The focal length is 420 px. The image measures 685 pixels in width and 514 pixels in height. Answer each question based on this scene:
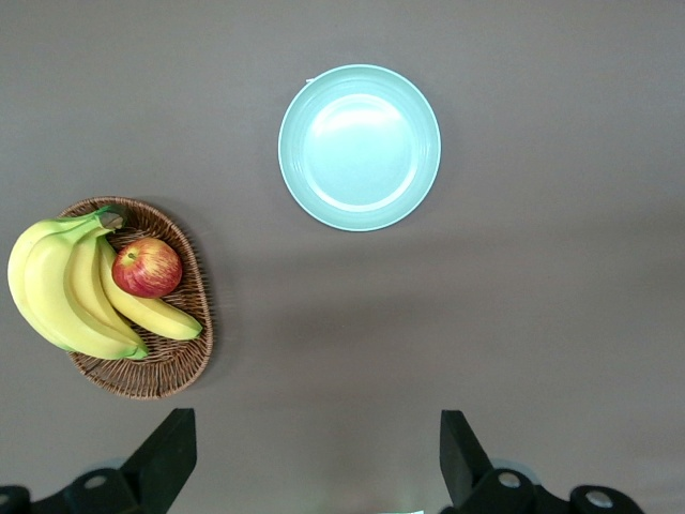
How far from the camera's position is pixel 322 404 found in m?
0.606

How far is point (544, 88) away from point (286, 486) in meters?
0.670

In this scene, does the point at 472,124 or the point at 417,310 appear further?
the point at 417,310

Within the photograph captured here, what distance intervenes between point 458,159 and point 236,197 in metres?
0.291

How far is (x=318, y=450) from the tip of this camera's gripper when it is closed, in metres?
0.512

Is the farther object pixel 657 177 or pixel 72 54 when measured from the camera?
pixel 657 177

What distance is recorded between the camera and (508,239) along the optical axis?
55.4cm

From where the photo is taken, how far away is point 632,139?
52.6cm

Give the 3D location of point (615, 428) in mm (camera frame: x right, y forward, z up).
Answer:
(407, 619, -252)

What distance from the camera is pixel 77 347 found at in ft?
1.569

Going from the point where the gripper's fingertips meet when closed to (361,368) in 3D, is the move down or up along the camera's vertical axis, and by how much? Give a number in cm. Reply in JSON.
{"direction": "down", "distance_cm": 9.1}

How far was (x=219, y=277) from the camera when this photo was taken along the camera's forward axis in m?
0.563

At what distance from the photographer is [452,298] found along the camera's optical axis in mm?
572

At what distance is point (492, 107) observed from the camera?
1.695ft

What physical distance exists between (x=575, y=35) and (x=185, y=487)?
32.63 inches

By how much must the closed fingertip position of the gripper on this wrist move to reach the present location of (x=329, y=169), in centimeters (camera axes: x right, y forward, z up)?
(-1.1, 36.3, 17.9)

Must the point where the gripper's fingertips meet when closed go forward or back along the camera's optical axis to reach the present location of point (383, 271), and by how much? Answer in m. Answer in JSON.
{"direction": "forward", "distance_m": 0.398}

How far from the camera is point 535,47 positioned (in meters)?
0.502

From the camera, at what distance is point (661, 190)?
541mm

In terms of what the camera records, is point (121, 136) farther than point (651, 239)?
No

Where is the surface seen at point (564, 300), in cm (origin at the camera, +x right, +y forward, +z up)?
(30.4, 57.4, -5.4)

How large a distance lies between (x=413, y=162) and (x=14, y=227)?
53.1cm

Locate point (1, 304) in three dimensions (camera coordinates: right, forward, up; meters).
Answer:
(-0.476, 0.568, -0.059)

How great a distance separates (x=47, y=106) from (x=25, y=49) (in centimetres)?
6.5

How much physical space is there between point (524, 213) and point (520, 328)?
6.36 inches
